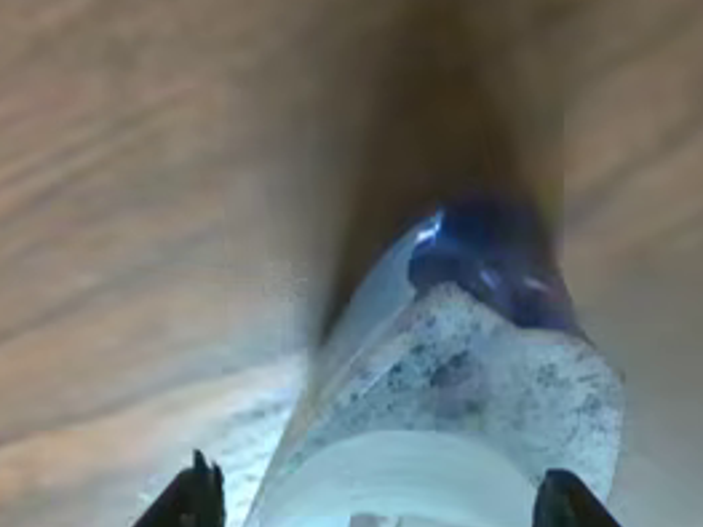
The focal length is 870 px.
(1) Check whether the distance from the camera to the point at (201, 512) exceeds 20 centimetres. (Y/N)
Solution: N
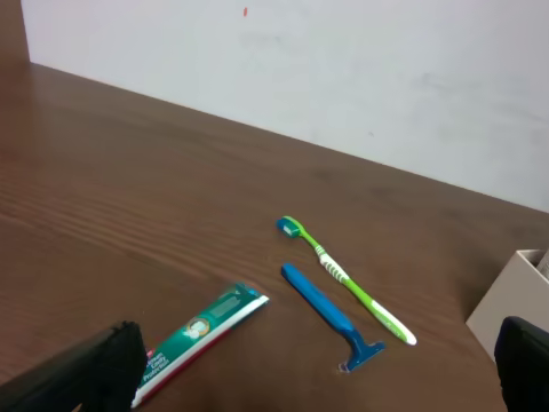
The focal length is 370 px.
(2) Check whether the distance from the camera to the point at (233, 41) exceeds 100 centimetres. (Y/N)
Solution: N
